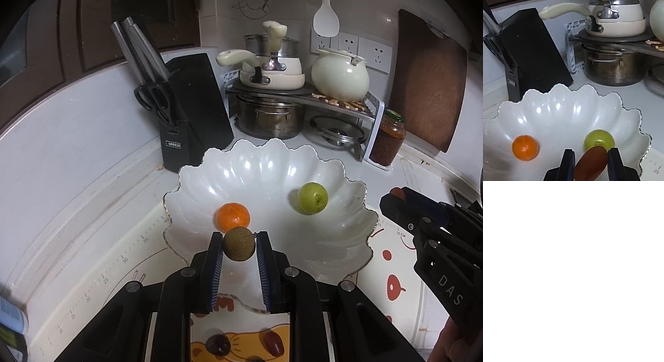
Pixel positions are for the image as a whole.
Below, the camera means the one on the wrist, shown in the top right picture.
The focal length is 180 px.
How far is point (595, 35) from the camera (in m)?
0.45
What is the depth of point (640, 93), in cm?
46.5
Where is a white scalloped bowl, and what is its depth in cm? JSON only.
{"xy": [558, 107], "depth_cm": 36.1}
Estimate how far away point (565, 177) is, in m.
0.08
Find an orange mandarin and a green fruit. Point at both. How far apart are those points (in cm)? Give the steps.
Orange mandarin: at (526, 148), depth: about 27.4 cm
Green fruit: at (598, 138), depth: about 26.5 cm
Gap in the image plane: about 11.9 cm
Depth gap = 27.4 - 26.5 = 0.9 cm
Distance = sqrt(gap in the image plane^2 + depth gap^2) = sqrt(11.9^2 + 0.9^2) = 11.9 cm
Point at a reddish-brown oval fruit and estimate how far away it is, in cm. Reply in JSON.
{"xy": [591, 165], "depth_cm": 11.3}
